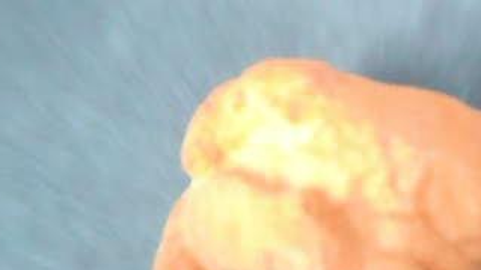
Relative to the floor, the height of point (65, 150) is 0 centimetres.
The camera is 17 centimetres above the floor.
